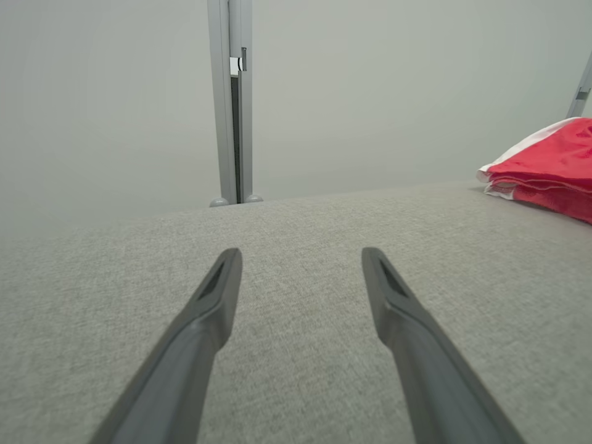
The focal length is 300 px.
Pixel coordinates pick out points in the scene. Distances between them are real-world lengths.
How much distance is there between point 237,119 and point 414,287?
50.6cm

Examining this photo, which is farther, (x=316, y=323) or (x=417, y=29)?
(x=417, y=29)

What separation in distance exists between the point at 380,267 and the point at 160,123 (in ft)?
1.73

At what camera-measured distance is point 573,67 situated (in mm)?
798

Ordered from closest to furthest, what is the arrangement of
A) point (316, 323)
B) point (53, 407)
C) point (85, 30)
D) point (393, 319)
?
point (393, 319) < point (53, 407) < point (316, 323) < point (85, 30)

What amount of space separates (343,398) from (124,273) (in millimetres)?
133

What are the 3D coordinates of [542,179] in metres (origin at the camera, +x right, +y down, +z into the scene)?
(0.229, -0.040, 0.268)

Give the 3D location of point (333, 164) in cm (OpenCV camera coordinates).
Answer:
(8.4, -12.7, 67.9)

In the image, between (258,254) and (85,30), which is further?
(85,30)

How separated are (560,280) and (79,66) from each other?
0.60 m

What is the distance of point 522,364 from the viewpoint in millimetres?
115

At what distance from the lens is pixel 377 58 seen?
0.60m

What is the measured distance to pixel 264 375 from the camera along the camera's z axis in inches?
4.33

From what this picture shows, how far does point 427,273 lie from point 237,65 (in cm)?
49.8

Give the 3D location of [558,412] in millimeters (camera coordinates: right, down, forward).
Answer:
(94, 68, 97)

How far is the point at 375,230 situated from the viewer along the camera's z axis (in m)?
0.22

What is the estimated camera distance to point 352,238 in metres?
0.21

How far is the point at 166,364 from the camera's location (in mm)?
61

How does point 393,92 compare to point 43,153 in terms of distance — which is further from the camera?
point 393,92

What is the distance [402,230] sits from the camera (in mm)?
223

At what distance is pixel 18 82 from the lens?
0.42 m

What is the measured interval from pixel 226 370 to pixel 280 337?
0.03 m

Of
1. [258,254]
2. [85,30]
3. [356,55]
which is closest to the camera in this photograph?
[258,254]
